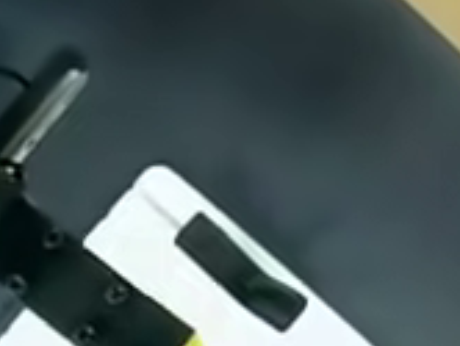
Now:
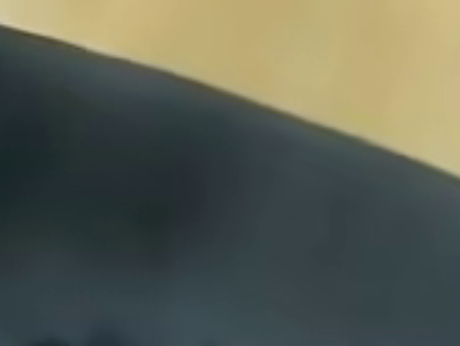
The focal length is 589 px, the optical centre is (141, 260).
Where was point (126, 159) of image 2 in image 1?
[299, 22]
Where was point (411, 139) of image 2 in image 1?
out of view
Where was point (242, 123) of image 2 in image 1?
[411, 34]
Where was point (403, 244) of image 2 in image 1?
out of view
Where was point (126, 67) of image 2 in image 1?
out of view
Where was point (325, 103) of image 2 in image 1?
hidden
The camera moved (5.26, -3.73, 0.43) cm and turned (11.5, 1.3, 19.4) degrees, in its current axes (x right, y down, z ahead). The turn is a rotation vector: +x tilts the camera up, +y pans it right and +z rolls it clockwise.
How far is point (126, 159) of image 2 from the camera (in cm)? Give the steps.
Match in image 1: (299, 22)
Lens distortion: too large to triangulate
Estimated depth: about 33.3 cm
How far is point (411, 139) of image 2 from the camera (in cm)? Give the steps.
Match in image 1: out of view, so can't triangulate
Estimated depth: about 112.7 cm
